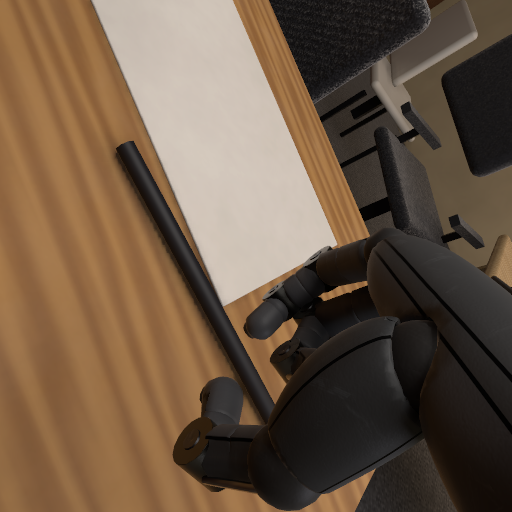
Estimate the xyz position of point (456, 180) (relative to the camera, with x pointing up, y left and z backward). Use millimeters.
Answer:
(742, -1971, -4012)

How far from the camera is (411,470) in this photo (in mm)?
2143

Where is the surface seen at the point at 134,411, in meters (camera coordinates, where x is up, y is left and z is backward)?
(-0.101, 0.079, -0.265)

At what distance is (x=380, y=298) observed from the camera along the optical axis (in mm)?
98

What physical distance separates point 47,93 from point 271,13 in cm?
47.2

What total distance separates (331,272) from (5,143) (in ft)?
0.757

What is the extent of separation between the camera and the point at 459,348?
0.069m

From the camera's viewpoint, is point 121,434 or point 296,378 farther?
point 121,434

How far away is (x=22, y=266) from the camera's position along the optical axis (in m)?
0.242

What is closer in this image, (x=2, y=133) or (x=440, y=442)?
(x=440, y=442)

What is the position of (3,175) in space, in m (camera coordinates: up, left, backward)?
(0.049, 0.155, -0.250)

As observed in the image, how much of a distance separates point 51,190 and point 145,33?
0.689 ft

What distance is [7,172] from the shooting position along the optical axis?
25.3 cm

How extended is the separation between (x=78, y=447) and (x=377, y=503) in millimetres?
1982

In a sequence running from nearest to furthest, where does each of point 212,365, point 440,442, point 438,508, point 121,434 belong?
1. point 440,442
2. point 121,434
3. point 212,365
4. point 438,508

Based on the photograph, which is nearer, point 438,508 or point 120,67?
point 120,67

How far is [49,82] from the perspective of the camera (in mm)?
297

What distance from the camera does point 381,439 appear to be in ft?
0.247

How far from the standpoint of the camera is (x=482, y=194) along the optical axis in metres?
3.916

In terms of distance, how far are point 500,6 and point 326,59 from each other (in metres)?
3.794

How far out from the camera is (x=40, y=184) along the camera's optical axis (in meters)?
0.266

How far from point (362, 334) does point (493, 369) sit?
0.078 feet

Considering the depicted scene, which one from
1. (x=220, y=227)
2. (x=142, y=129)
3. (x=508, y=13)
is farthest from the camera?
(x=508, y=13)
